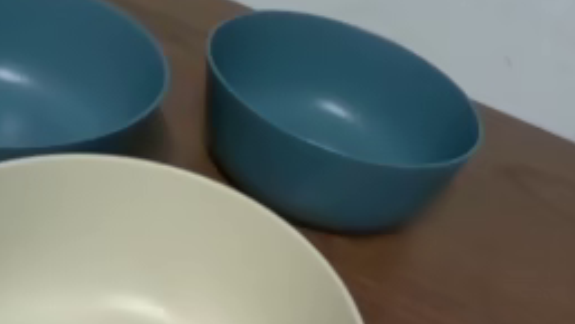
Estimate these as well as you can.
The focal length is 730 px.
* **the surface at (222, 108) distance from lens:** 38 cm
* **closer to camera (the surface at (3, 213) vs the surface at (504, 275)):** the surface at (3, 213)
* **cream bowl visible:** yes
